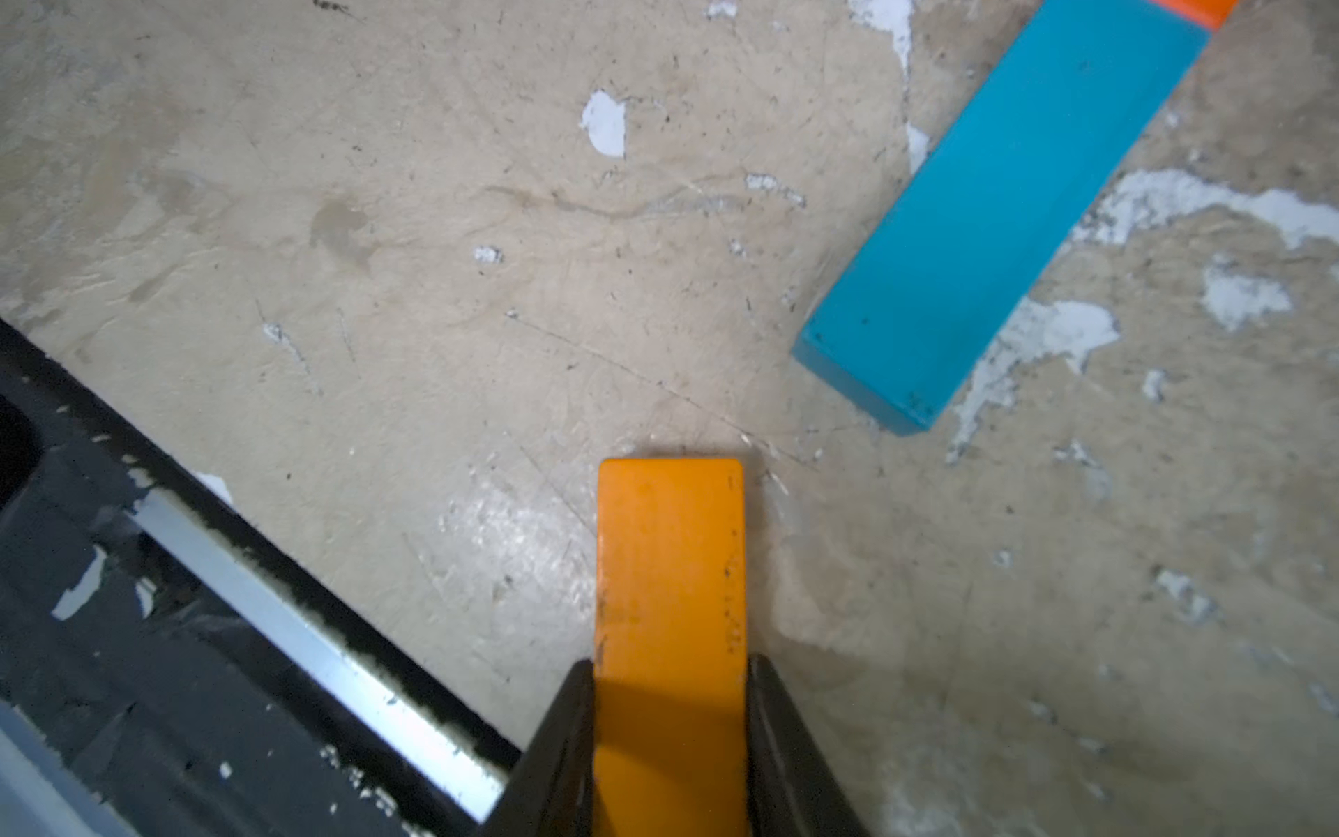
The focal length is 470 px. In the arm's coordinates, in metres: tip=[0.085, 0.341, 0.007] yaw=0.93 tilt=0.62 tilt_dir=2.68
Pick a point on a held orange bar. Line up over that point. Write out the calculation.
Held orange bar: at (671, 566)
Going straight down, the gripper lands at: (667, 687)
Error right in the image ≈ 0.002 m
Error up in the image ≈ 0.023 m
Image right, in the arm's axes = (cos(yaw), sin(yaw)) = (cos(0.93), sin(0.93)) = (0.598, 0.802)
Image up, in the arm's axes = (-sin(yaw), cos(yaw)) = (-0.802, 0.598)
Move = error right × image right + error up × image up = 0.002 × (0.598, 0.802) + 0.023 × (-0.802, 0.598) = (-0.017, 0.015) m
New position = tip + move = (0.085, 0.341) + (-0.017, 0.015) = (0.068, 0.356) m
Length of the move = √((-0.017)² + 0.015²) = 0.023 m
Lined up already (within 0.02 m)? 0.023 ≥ 0.02, so no
